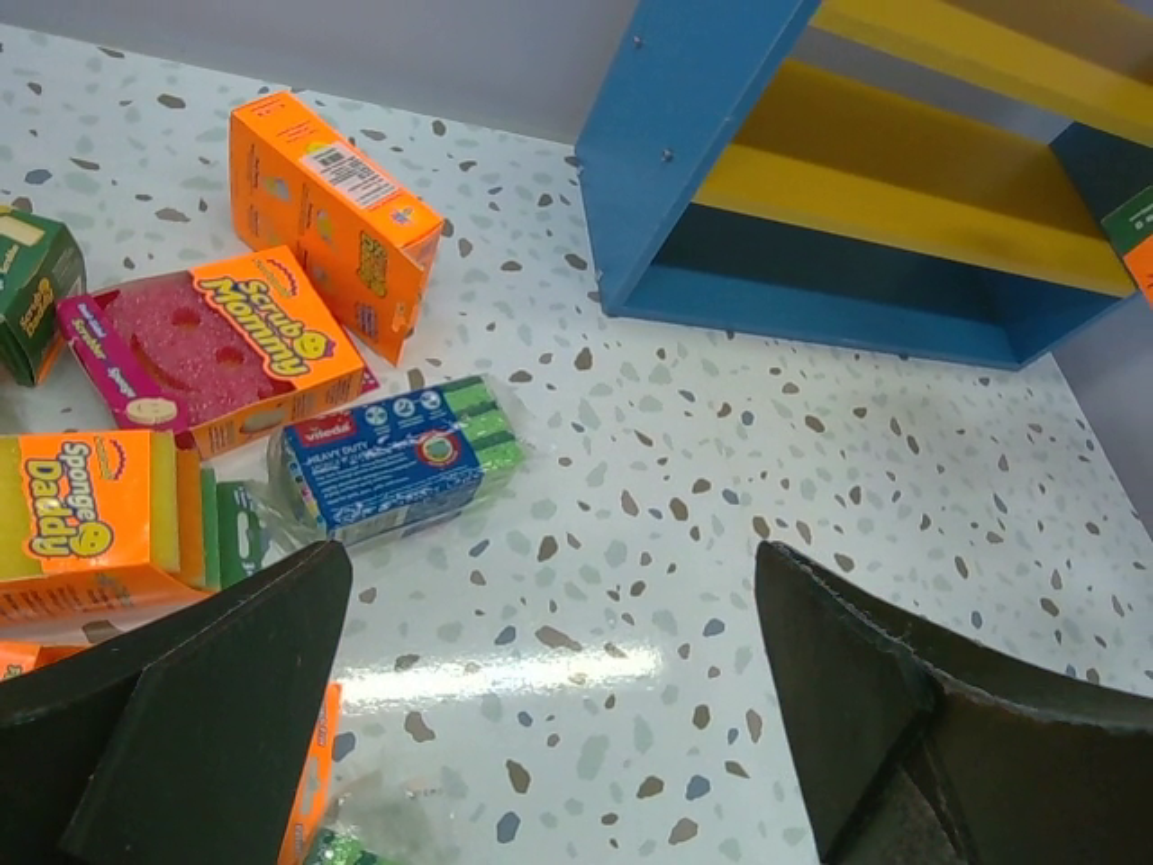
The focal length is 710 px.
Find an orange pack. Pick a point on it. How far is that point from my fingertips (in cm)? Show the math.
Where the fingertips would meet: pixel (549, 554), depth ≈ 14.8 cm
Orange pack: pixel (310, 193), depth ≈ 41.6 cm
Forward = object depth - fingertip depth = 41.6 - 14.8 = 26.8 cm
Right of the fingertips ≈ -15.7 cm
Down from the fingertips ≈ -17.0 cm
Distance = sqrt(forward^2 + right^2 + down^2) = sqrt(26.8^2 + (-15.7)^2 + (-17.0)^2) = 35.4 cm
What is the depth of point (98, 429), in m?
0.396
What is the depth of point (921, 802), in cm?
7.7
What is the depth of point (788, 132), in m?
0.555
